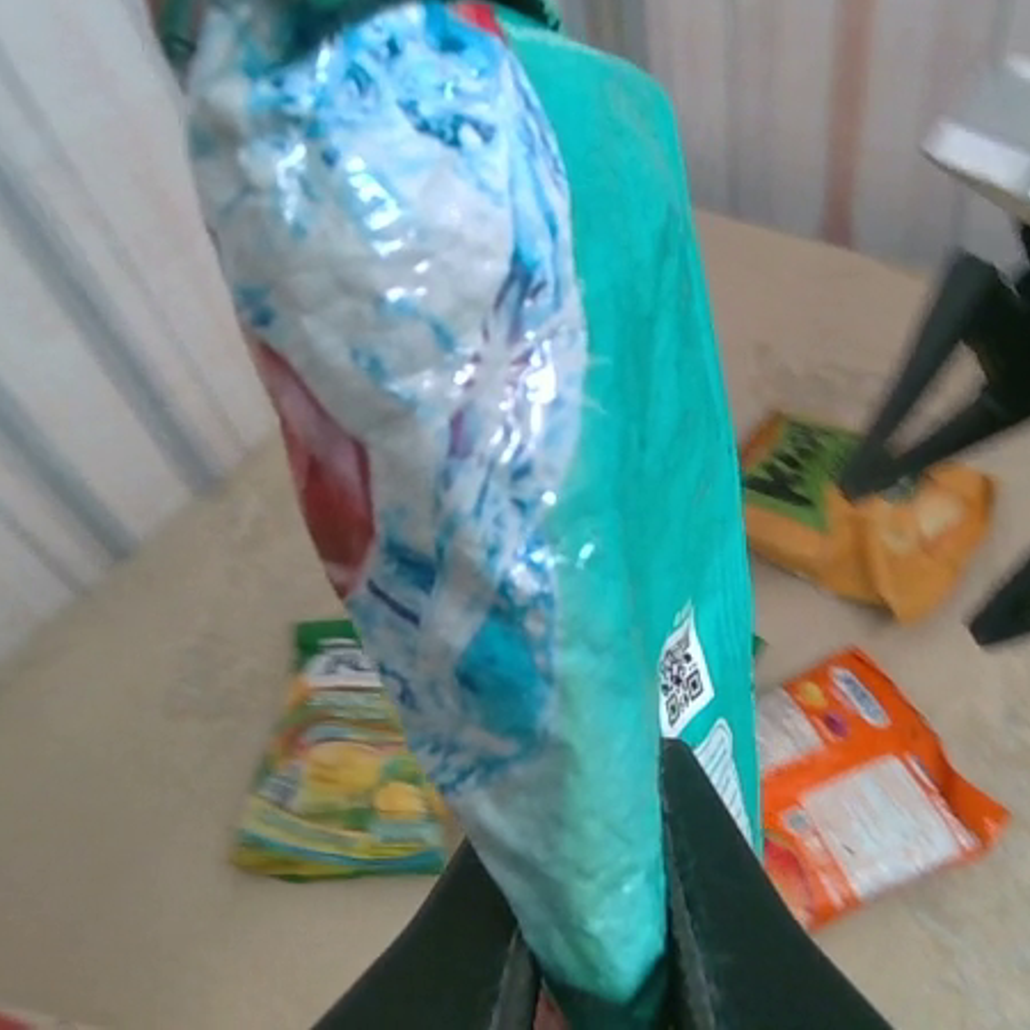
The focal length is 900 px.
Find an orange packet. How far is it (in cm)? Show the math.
Position in the image: (870, 811)
Opposite edges: (795, 680), (909, 881)
Size in the image = √((909 - 795)² + (881 - 680)²) = 231 px
Actual size ≈ 12.2 cm
Depth = focal length · actual size / size in the image = 900 · 12.2 / 231 = 47.5 cm
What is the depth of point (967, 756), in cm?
50.5
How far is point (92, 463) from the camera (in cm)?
63.7
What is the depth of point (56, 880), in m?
0.522
